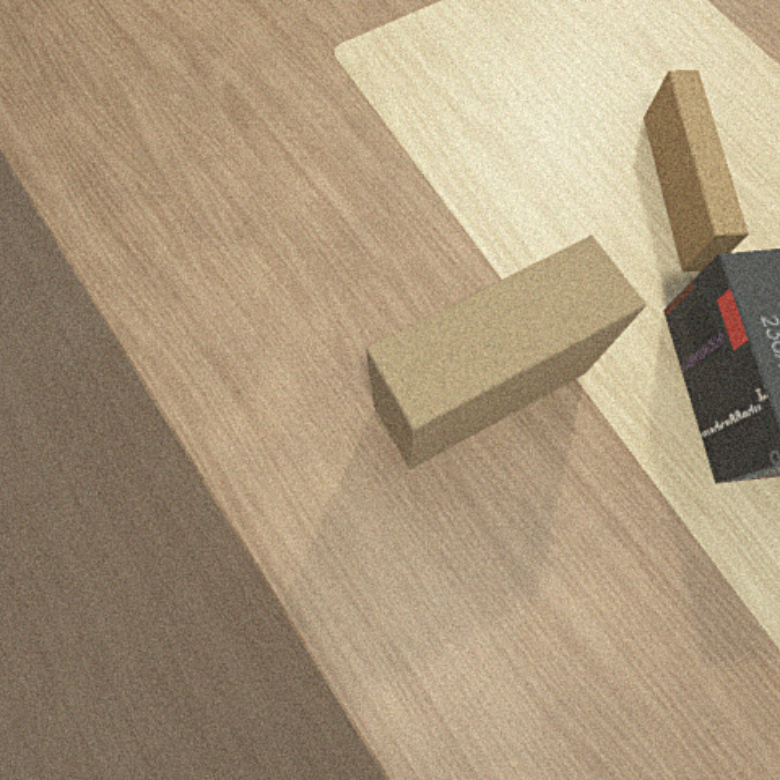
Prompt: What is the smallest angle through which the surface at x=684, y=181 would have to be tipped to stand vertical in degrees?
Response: About 0°.

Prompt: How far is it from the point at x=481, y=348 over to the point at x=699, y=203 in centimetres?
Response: About 18 cm.

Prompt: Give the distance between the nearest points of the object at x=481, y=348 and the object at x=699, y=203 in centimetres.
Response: About 9 cm.

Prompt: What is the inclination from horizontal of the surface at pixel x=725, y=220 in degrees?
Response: About 0°.

